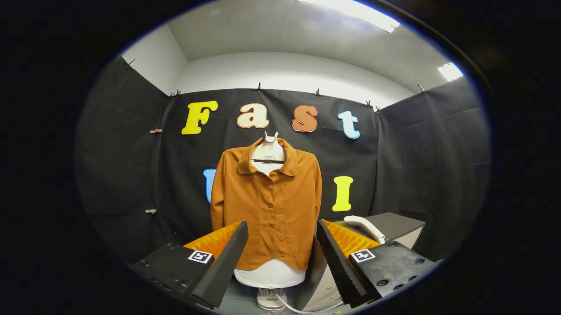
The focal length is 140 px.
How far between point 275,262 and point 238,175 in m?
0.45

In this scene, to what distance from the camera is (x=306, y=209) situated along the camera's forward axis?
507 mm

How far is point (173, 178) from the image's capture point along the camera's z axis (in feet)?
2.49

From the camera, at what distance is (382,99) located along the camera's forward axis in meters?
1.45

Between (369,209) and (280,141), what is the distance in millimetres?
1065

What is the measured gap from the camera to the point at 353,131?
1072mm

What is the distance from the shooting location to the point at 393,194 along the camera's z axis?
0.91m

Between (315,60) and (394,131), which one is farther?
(315,60)

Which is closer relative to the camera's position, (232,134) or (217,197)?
(217,197)

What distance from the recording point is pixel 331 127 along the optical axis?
1051mm

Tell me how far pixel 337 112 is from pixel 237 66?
3.910ft

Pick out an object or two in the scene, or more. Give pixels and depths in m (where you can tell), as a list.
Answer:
- white cord (292,309)
- white garment steamer (364,226): 0.467 m
- orange-brown buttoned shirt (267,205): 0.499 m
- grey table (396,224): 0.457 m
- white mannequin torso (269,276)

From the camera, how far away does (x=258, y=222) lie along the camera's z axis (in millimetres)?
483

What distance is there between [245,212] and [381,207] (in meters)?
1.15

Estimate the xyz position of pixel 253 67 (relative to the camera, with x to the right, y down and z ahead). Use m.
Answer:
(-0.321, -1.191, 1.180)

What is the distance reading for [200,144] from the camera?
83.9cm

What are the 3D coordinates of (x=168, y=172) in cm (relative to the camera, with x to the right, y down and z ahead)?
(-79.2, 7.1, 75.4)

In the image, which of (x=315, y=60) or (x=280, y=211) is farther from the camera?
(x=315, y=60)
